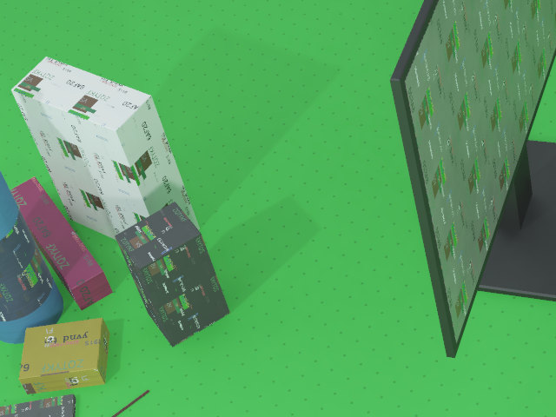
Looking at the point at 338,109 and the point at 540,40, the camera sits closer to the point at 540,40.
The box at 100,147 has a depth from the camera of 1.57 m.
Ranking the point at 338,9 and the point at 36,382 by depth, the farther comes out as the point at 338,9.
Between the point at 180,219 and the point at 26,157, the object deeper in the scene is the point at 26,157.
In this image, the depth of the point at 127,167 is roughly 1.57 m.
